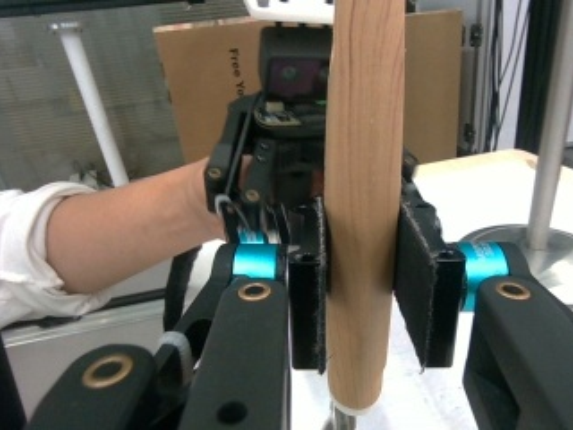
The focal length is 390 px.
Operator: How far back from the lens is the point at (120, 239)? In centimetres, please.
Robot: Around 33.1 cm
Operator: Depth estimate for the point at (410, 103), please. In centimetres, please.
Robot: Around 181.7 cm
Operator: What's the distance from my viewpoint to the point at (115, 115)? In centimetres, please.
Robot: Around 237.0 cm
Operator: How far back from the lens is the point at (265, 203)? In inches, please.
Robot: Around 6.7 in
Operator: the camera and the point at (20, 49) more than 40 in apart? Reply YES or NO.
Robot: YES
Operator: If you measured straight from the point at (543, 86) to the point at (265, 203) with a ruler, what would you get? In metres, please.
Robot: Around 1.435 m
